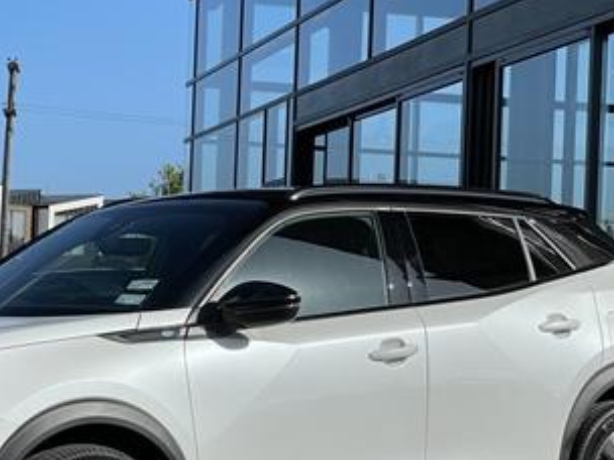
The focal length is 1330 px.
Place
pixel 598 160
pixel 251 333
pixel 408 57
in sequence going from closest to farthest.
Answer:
pixel 251 333 → pixel 598 160 → pixel 408 57

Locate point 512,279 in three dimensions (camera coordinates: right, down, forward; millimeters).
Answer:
(935, 230, 6189)

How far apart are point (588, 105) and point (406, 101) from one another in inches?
148

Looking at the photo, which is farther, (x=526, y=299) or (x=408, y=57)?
(x=408, y=57)

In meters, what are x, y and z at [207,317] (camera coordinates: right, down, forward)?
(-0.38, 0.33, 5.03)

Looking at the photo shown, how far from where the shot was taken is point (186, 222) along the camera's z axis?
18.6ft

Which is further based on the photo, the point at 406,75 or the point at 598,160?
the point at 406,75

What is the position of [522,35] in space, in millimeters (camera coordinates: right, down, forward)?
(1849, -1678, 11851)

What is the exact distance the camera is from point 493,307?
19.6ft

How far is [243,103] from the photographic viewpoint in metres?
19.4

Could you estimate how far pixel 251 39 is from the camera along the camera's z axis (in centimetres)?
1925

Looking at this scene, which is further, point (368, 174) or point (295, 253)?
point (368, 174)

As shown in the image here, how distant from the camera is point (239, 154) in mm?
19481

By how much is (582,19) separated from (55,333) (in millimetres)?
7154

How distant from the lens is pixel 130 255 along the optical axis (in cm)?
556

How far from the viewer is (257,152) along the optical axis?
61.9 feet

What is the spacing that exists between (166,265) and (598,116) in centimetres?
621

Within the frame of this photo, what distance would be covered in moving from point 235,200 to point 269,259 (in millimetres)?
451

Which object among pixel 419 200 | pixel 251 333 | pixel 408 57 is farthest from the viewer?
pixel 408 57

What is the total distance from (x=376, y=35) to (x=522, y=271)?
9141mm

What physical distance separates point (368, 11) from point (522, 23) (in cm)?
377

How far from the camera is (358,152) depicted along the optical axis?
52.0 feet

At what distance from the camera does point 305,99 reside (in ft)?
55.8
